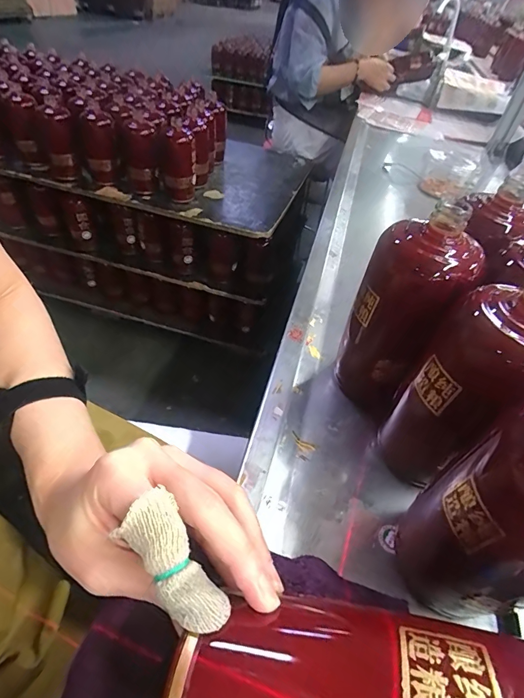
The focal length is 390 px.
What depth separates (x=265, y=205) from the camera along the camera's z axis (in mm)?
1084

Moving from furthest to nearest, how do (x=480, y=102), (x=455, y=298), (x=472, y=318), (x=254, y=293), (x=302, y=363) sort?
(x=480, y=102) > (x=254, y=293) > (x=302, y=363) > (x=455, y=298) > (x=472, y=318)

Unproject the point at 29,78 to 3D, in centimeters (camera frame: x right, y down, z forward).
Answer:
(-69.0, -80.4, 115.1)

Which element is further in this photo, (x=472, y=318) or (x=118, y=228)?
(x=118, y=228)

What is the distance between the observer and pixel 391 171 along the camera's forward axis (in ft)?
2.963

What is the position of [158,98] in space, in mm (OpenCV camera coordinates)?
(-302, -732, 1133)

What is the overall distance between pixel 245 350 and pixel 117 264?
1.549 ft

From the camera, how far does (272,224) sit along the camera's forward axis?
1.003 meters

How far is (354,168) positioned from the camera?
848 mm

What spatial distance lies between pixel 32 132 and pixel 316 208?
1.331m

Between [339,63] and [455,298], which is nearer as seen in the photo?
[455,298]

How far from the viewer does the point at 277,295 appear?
43.86 inches

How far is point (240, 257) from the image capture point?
110.6cm

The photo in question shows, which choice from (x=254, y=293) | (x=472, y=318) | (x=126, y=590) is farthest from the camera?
(x=254, y=293)

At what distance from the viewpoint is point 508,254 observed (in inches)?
12.24

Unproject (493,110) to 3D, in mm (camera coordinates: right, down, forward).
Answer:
(775, -798, 1297)

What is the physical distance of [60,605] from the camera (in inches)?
12.76

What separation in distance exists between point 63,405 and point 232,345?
979 millimetres

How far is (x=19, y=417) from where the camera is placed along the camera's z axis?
27.5 centimetres

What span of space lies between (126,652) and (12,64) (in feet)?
5.330

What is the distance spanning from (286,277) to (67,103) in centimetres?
74.7

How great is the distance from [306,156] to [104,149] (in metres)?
0.713

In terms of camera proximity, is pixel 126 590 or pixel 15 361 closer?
pixel 126 590
